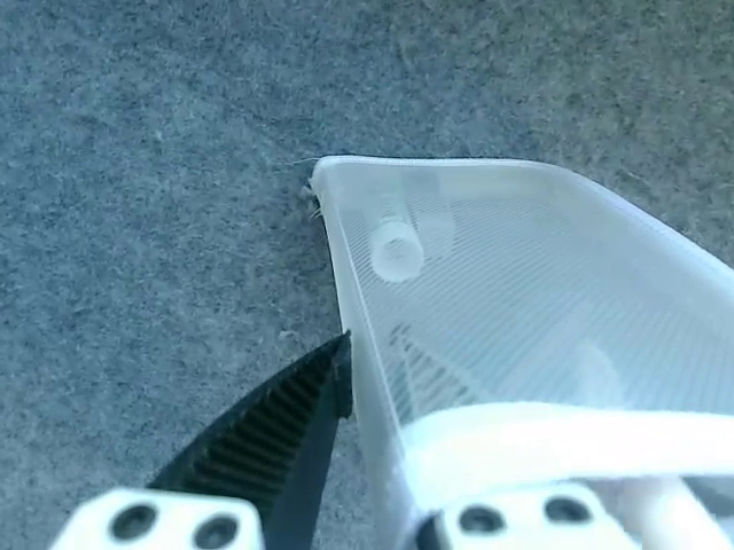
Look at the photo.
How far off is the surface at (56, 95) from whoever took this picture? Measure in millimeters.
Its depth is about 263 mm.
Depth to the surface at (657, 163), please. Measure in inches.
Approximately 10.7 in.
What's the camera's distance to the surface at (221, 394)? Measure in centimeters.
27.9 cm, roughly.
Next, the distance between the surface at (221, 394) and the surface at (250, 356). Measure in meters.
The distance is about 0.026 m.
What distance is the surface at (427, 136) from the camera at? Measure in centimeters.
26.8 cm from the camera.
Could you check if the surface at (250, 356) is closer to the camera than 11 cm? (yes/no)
No.
